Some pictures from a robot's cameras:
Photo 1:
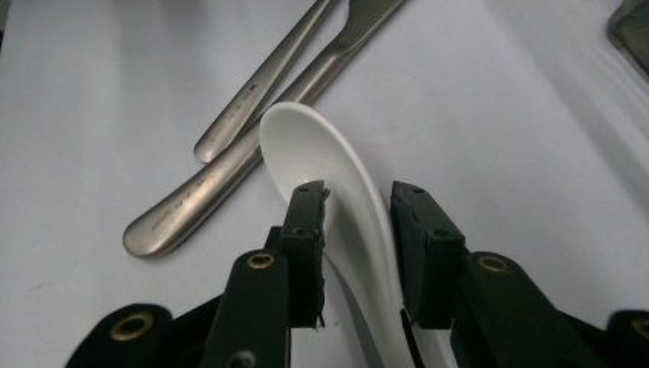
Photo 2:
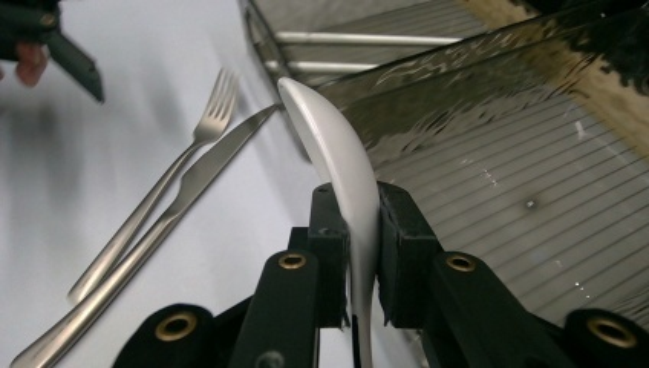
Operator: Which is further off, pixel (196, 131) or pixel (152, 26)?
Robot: pixel (152, 26)
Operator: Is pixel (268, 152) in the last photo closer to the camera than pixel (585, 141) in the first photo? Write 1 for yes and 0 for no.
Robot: 0
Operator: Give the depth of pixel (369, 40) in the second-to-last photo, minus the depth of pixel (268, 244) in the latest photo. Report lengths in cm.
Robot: -7.1 cm
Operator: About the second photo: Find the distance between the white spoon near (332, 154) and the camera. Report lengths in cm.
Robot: 8.9 cm
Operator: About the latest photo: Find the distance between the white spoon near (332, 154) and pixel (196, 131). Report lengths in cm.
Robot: 20.9 cm
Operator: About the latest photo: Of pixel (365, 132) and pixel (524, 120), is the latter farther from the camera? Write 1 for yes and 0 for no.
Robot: 1
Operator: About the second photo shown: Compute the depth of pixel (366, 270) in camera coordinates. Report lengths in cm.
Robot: 8.3 cm
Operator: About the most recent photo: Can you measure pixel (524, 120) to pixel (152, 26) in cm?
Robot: 36.5 cm
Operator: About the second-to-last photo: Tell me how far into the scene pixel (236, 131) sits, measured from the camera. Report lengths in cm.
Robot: 13.3 cm
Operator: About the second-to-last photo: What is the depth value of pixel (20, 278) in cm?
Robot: 12.0 cm
